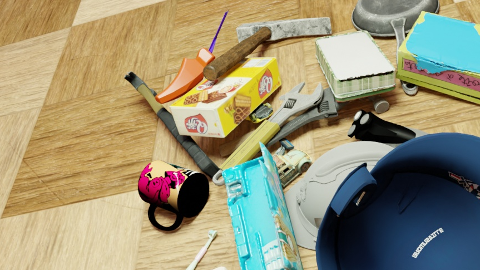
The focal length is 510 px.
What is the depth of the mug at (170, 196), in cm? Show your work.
Opposite edges: (138, 191), (209, 191)
Real span parallel to the image plane: about 12.8 cm
Apparent span = 209 - 138 = 71 px
Distance = focal length * real span / apparent span = 510 * 12.8 / 71 = 91.9 cm
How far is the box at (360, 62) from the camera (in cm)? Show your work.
Opposite edges: (322, 72), (387, 58)
Real span parallel to the image plane: about 12.6 cm
Apparent span = sqrt((387 - 322)^2 + (72 - 58)^2) = 66 px
Distance = focal length * real span / apparent span = 510 * 12.6 / 66 = 97.4 cm
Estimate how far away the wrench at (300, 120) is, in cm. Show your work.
Opposite edges: (221, 167), (341, 103)
Real span parallel to the image plane: about 25.3 cm
Apparent span = sqrt((341 - 221)^2 + (167 - 103)^2) = 136 px
Distance = focal length * real span / apparent span = 510 * 25.3 / 136 = 94.9 cm
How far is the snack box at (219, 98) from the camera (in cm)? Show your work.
Opposite edges: (179, 134), (276, 58)
Real span parallel to the image plane: about 23.9 cm
Apparent span = sqrt((276 - 179)^2 + (134 - 58)^2) = 123 px
Distance = focal length * real span / apparent span = 510 * 23.9 / 123 = 99.1 cm
